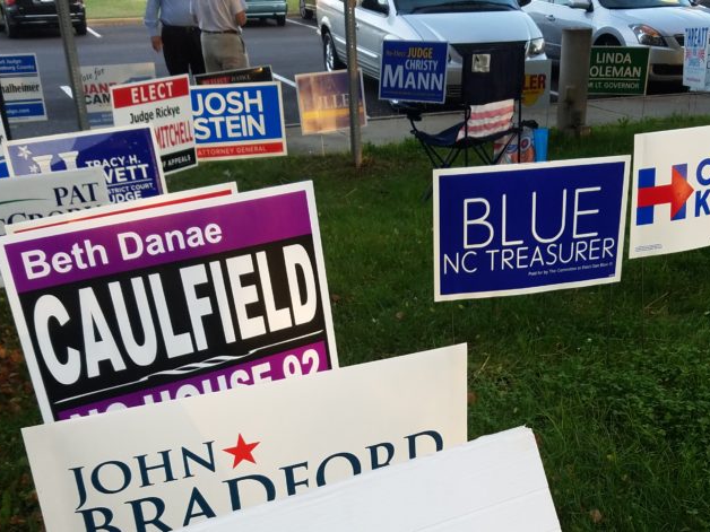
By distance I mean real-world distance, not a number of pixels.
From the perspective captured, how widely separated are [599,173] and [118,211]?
2.39 m

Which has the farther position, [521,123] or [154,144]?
[521,123]

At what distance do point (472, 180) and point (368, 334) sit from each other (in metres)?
1.21

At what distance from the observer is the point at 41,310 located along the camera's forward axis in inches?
97.4

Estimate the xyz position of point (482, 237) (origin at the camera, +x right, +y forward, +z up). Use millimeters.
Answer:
(597, 4022, 133)

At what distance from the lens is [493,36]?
10429 mm

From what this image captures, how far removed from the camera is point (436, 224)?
12.9 ft

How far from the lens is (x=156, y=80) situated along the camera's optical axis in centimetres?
658

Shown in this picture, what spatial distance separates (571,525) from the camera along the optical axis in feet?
10.4

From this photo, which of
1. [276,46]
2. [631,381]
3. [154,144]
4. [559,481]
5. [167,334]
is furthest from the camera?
[276,46]

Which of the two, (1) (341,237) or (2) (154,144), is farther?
(1) (341,237)

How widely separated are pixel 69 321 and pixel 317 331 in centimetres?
76

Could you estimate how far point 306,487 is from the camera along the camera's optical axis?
219 centimetres

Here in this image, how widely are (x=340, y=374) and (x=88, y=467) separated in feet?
2.01

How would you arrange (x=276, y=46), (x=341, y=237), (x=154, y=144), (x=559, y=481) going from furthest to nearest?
(x=276, y=46) → (x=341, y=237) → (x=154, y=144) → (x=559, y=481)

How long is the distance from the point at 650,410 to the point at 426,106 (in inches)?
299

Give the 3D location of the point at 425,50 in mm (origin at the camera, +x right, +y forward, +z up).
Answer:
(648, 7876, 1975)

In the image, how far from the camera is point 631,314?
482 centimetres

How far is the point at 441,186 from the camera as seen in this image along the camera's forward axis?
12.7ft

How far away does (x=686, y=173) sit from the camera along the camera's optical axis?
4.37 m

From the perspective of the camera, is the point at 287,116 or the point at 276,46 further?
the point at 276,46

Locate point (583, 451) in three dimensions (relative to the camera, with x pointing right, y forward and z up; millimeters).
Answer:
(963, 3580, -781)

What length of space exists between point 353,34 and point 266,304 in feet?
18.3
